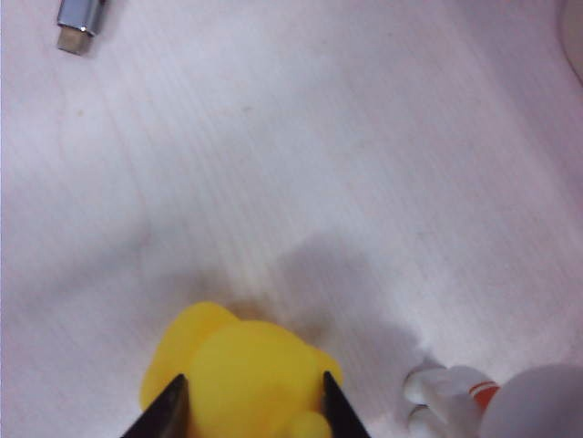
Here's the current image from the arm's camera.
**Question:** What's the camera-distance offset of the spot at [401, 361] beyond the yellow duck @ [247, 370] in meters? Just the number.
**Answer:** 0.047

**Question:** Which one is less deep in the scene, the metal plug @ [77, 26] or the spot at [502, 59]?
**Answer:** metal plug @ [77, 26]

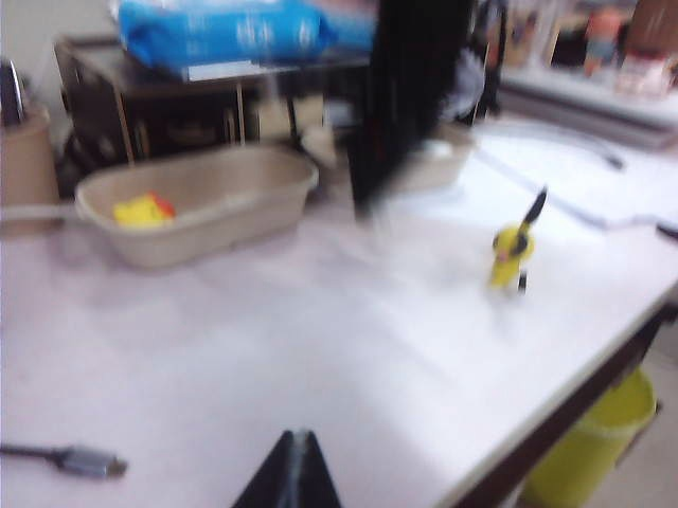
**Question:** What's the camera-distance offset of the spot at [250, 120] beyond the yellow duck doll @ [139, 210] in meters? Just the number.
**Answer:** 0.114

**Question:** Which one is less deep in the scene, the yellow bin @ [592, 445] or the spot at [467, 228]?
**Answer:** spot at [467, 228]

